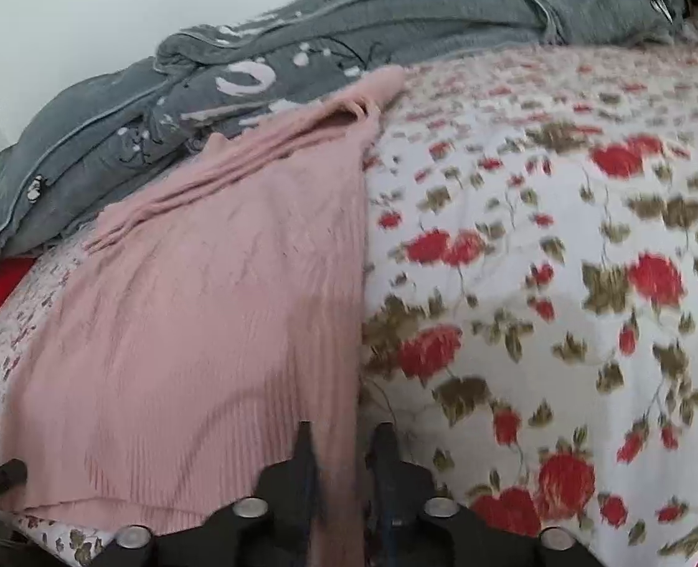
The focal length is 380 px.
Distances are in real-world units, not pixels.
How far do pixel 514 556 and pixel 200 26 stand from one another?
0.873 metres

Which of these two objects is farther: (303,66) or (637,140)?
(303,66)

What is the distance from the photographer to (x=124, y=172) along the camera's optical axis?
0.634m

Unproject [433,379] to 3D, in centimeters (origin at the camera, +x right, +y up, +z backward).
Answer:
(2.7, -3.0, -11.8)

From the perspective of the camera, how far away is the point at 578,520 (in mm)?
82

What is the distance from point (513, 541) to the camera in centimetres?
5.8

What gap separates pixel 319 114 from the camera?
299 mm

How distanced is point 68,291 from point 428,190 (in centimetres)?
32.6

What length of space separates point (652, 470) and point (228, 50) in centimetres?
71.4

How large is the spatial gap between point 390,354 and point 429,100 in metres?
0.272

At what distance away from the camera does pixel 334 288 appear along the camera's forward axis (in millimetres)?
148

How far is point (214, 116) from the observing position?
0.565 meters

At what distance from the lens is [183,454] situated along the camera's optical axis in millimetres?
131

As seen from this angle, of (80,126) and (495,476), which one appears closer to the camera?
(495,476)

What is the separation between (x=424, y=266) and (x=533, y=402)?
0.204 ft

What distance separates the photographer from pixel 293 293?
0.153m

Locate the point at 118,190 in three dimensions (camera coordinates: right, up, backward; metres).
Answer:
(-0.463, 0.203, -0.667)

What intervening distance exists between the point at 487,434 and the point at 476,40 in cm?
55.1

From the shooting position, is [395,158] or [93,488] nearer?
[93,488]

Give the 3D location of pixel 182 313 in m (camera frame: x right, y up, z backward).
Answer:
(-0.085, -0.014, -0.183)

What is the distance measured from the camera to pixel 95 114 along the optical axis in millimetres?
576

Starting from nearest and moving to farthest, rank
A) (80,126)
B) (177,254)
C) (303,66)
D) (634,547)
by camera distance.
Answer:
(634,547) < (177,254) < (303,66) < (80,126)

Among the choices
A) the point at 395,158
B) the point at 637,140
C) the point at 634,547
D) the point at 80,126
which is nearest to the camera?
the point at 634,547
